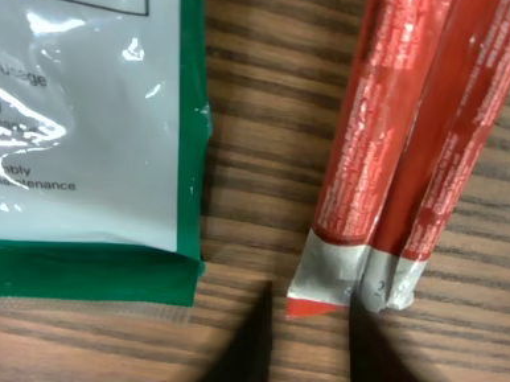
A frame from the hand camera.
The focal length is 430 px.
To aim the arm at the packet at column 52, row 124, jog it 4.6 cm to the left and 4.2 cm up.
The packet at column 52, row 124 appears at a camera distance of 7.6 cm.
